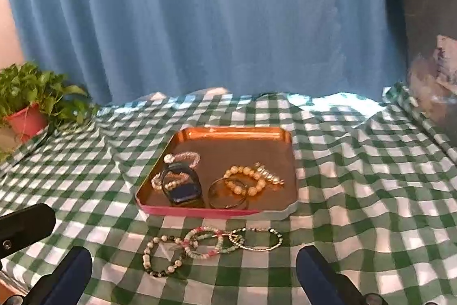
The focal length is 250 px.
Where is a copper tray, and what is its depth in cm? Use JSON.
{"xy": [223, 148], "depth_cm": 50.9}
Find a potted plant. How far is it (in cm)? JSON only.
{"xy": [15, 105], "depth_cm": 66.3}
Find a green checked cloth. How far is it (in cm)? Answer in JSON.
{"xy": [394, 207], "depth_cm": 26.7}
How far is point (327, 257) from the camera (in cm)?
25.3
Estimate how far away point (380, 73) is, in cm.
46.7
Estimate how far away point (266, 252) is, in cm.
28.7
